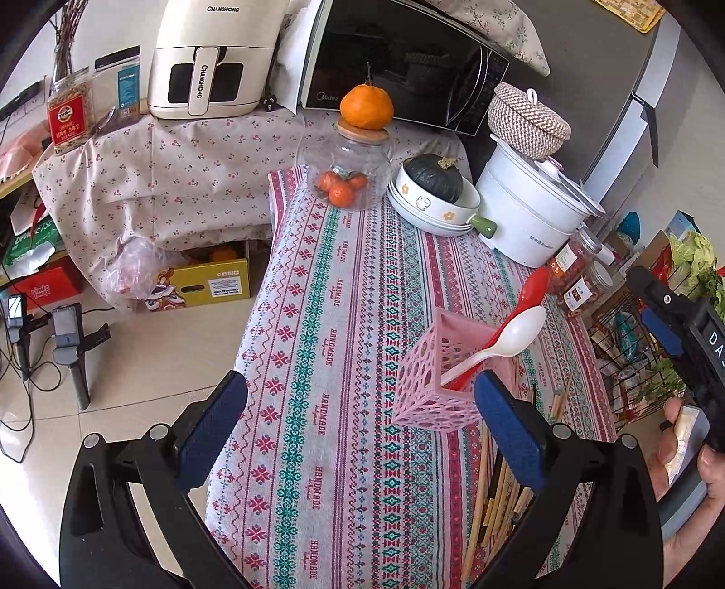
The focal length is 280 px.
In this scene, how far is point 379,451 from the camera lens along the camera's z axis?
0.758ft

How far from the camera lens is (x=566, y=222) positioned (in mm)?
376

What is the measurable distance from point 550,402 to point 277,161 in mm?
628

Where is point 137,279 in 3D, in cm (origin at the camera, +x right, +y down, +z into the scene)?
(-39.8, -2.9, 37.6)

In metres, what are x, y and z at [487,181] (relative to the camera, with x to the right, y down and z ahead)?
(0.231, -0.212, 0.449)

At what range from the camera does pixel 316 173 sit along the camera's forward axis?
0.402 m

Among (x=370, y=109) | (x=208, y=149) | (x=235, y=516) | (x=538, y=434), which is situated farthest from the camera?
(x=208, y=149)

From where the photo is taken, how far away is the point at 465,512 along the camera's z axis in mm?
203

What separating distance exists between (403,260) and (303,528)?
0.351m

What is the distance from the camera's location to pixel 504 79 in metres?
0.566

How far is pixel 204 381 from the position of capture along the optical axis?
19.58 inches

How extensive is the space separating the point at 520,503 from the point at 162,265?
0.650 m

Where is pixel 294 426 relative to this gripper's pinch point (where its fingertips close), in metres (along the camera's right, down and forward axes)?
(-0.061, 0.081, 0.095)

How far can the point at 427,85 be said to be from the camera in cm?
43.8

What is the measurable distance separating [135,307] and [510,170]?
2.773 ft

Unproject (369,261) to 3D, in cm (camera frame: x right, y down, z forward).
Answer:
(1.0, -4.7, 37.6)

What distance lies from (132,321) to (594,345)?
1.145 meters

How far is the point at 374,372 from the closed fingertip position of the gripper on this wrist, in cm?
15.9

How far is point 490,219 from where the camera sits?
45.7cm

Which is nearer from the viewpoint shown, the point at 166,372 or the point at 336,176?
the point at 336,176

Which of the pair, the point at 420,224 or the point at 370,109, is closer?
the point at 370,109

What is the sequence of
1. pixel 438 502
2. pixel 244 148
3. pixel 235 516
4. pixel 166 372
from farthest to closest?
pixel 166 372 → pixel 244 148 → pixel 438 502 → pixel 235 516

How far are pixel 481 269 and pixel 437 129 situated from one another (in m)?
0.395

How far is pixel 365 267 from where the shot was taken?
366 millimetres

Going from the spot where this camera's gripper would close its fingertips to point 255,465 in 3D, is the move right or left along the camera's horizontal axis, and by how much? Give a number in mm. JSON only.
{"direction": "left", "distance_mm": 90}

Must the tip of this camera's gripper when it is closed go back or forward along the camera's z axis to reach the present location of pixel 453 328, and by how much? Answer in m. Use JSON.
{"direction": "forward", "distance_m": 0.102}

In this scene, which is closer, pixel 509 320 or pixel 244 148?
pixel 509 320
